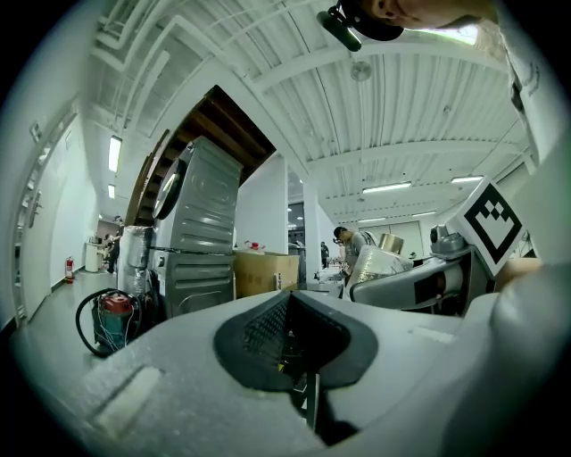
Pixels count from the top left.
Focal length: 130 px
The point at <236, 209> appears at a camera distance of 213.8 centimetres.
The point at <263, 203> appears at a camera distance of 193.3 centimetres.
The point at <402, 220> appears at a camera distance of 422.9 centimetres.
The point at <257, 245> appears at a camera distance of 130.3 centimetres.
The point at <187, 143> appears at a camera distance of 118.3 centimetres.
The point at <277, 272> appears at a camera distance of 108.5 centimetres.
